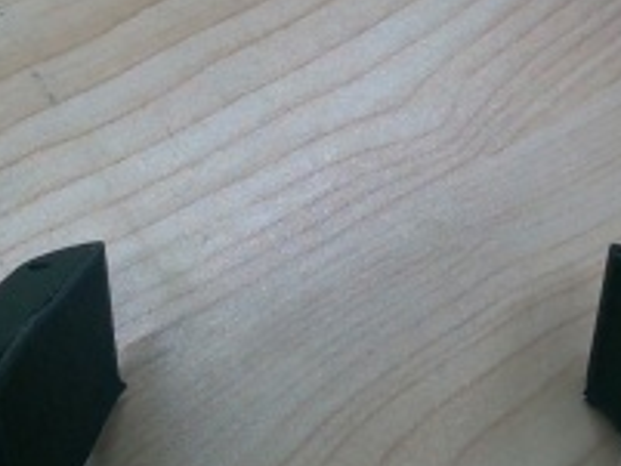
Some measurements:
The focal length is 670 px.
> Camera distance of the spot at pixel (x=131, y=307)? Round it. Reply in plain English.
From the lens, the spot at pixel (x=131, y=307) is about 11 centimeters away.
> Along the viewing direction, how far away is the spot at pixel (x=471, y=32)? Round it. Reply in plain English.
The z-distance from the camera to the spot at pixel (x=471, y=32) is 14 centimeters.
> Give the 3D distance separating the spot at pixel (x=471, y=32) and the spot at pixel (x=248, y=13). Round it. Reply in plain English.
Taking depth into account, the spot at pixel (x=471, y=32) and the spot at pixel (x=248, y=13) are 5 centimeters apart.
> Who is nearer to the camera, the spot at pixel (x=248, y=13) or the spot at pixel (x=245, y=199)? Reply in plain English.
Looking at the spot at pixel (x=248, y=13) and the spot at pixel (x=245, y=199), what sits nearer the lens is the spot at pixel (x=245, y=199).
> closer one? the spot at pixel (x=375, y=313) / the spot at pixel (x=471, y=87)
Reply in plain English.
Between the spot at pixel (x=375, y=313) and the spot at pixel (x=471, y=87), the one closer to the camera is the spot at pixel (x=375, y=313).
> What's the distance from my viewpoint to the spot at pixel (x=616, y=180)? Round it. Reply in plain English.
Along the camera's viewing axis, the spot at pixel (x=616, y=180) is 12 centimeters out.
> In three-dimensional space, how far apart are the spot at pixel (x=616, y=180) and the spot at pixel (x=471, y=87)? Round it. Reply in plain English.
As the crow flies, the spot at pixel (x=616, y=180) to the spot at pixel (x=471, y=87) is 3 centimeters.
